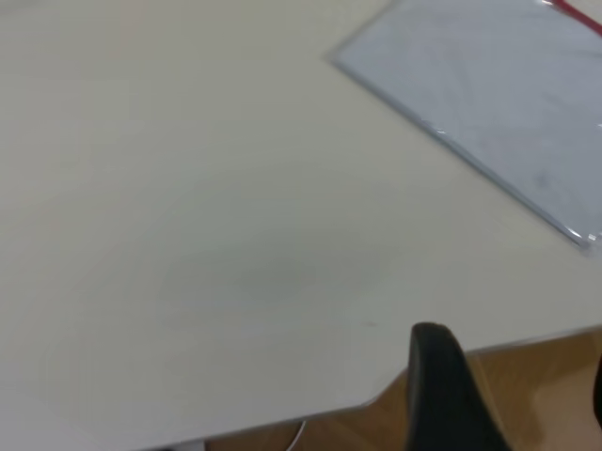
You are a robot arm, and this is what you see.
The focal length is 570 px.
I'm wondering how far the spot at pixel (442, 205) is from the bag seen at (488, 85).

approx. 15.3 cm

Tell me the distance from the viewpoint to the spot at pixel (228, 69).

approx. 60.5 cm

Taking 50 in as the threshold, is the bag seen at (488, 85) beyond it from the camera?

no

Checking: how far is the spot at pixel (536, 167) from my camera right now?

approx. 55.4 cm

